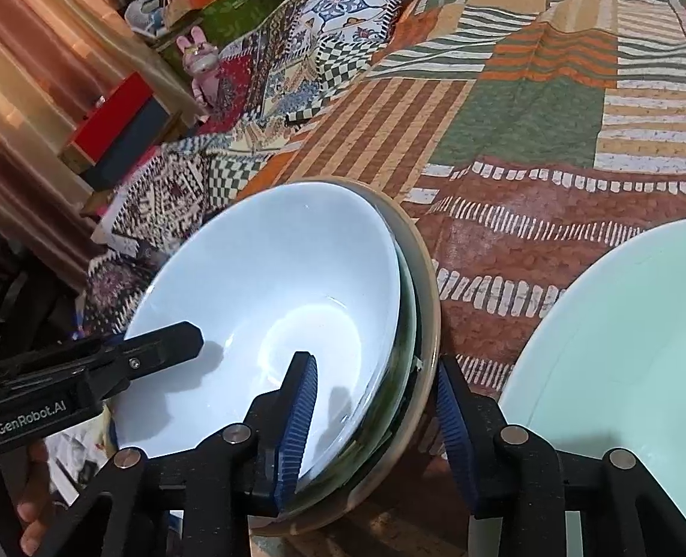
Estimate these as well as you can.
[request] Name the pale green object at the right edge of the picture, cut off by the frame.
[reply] A bowl or dish
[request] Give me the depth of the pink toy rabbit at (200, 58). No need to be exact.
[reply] It's 745 mm away.
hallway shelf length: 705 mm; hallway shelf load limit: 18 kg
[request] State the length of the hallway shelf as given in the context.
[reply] The hallway shelf is 705 mm long.
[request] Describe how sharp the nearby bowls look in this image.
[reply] Fairly sharp and in focus
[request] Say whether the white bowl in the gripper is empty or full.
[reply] Empty
